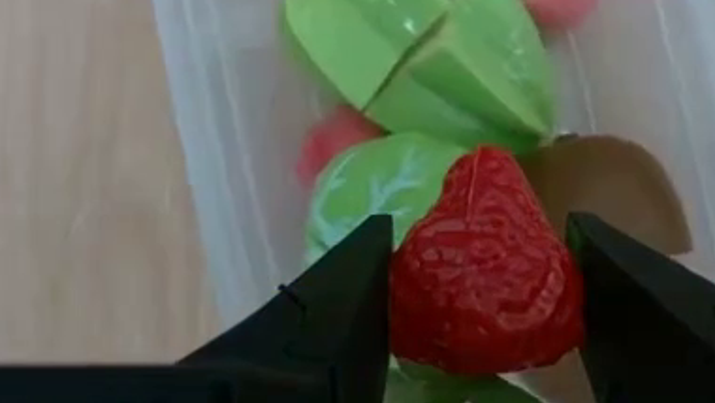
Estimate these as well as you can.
sensor-to-red strawberry at pixel (486, 292) distance:
8.4 cm
the red strawberry at pixel (486, 292) - width:
2.6 cm
